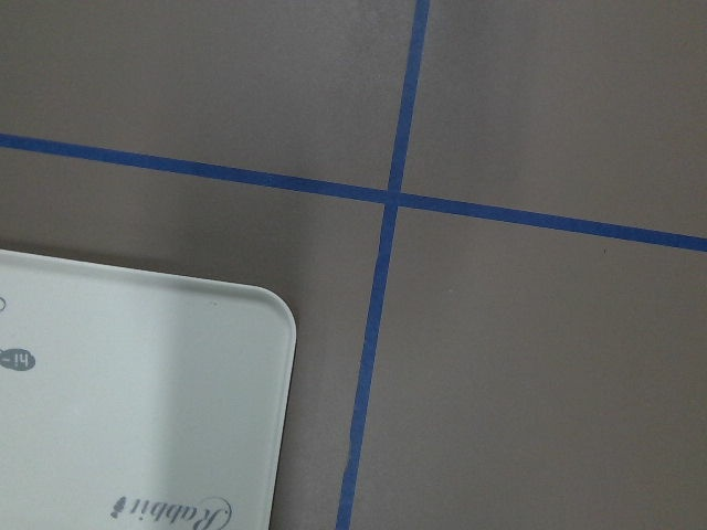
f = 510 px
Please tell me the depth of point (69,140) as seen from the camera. Roughly 15.2 inches.
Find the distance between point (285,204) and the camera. Roughly 15.2 inches.
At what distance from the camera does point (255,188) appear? Roughly 15.2 inches.
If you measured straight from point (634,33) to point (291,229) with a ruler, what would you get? Roughly 12.0 inches.
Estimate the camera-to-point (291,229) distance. Roughly 15.2 inches.
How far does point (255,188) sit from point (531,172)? Roughly 8.3 inches.
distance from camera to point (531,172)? Roughly 15.3 inches.
